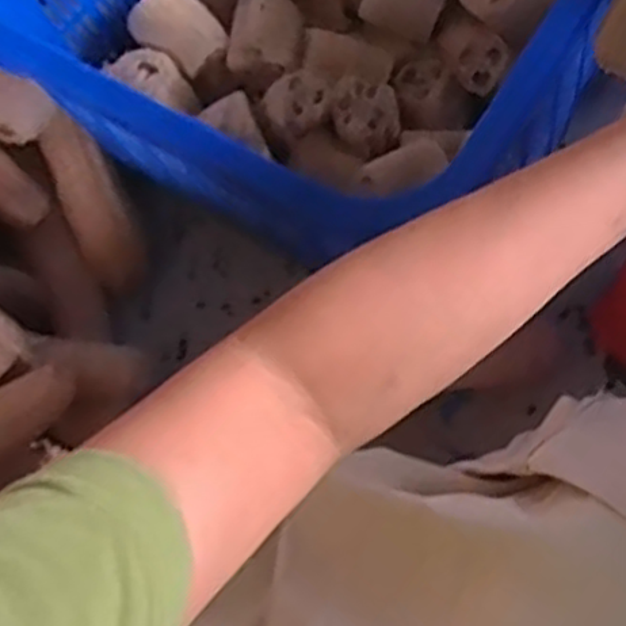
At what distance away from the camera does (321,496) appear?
0.499 metres

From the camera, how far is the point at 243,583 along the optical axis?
0.505m

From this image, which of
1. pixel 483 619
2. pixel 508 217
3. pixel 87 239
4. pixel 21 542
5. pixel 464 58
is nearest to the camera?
pixel 21 542

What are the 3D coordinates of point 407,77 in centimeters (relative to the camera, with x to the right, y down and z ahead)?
(11.0, -27.8, 96.3)

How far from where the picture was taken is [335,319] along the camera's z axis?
339 mm

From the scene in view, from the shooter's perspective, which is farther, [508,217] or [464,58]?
[464,58]

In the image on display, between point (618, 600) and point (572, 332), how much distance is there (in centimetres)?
57.3

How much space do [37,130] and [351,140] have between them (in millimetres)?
350

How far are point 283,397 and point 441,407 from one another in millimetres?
602

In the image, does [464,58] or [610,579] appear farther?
[464,58]

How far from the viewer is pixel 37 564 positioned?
252 mm

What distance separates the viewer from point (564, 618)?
1.185ft

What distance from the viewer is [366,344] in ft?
1.109

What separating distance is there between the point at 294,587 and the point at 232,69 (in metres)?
0.626

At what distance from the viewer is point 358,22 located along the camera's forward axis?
3.226ft

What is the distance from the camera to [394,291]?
33.8cm

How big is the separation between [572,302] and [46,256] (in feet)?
1.936

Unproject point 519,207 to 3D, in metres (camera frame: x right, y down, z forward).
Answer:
(0.085, -0.043, 0.336)

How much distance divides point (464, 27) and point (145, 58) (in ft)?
1.173

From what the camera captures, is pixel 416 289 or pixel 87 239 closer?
pixel 416 289

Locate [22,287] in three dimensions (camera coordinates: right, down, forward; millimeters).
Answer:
(-311, -35, 994)

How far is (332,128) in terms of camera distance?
0.896 metres

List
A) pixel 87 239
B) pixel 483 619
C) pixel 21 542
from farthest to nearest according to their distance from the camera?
pixel 87 239
pixel 483 619
pixel 21 542
